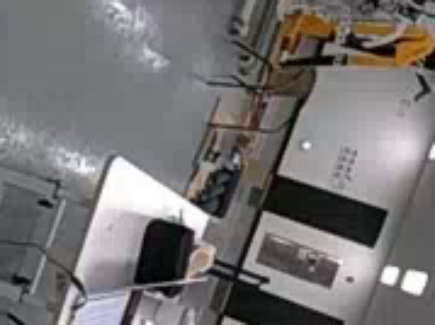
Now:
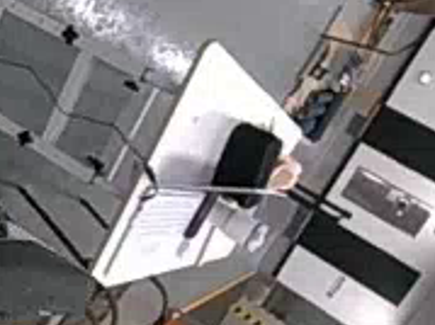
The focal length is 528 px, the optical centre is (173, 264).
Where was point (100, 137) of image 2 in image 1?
[18, 250]
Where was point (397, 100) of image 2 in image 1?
[286, 168]
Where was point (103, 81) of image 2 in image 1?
[16, 203]
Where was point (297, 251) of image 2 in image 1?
[226, 322]
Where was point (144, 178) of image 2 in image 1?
[72, 288]
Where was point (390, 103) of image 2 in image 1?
[280, 172]
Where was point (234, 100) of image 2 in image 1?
[143, 202]
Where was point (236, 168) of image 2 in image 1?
[156, 261]
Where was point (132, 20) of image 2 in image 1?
[33, 139]
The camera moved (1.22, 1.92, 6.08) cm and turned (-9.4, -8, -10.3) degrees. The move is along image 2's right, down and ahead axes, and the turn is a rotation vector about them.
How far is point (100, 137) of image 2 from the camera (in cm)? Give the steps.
Match in image 1: (18, 250)
Lens distortion: small
With the camera's turn undone = (18, 250) rotated by (9.4, 8, 10.3) degrees = (105, 143)
Shift in y = 143 - 137 = 6 px, too small to triangulate
Estimated depth ≈ 225.2 cm
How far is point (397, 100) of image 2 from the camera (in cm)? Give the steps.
Match in image 1: (286, 168)
Lens distortion: small
With the camera's turn undone = (286, 168) rotated by (9.4, 8, 10.3) degrees = (398, 100)
Shift in x = 398 - 397 = 1 px, too small to triangulate
Estimated depth ≈ 894.6 cm
